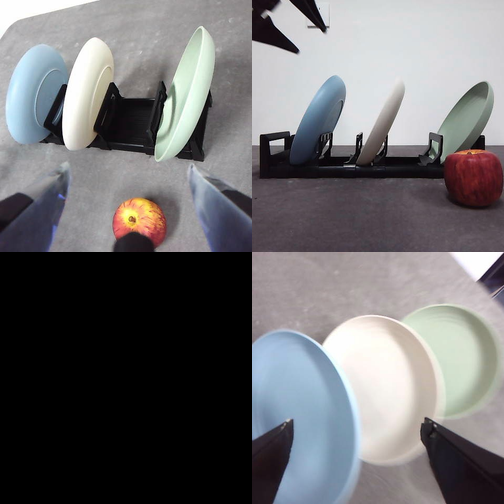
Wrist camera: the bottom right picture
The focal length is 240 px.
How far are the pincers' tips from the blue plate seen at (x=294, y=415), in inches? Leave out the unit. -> 6.5
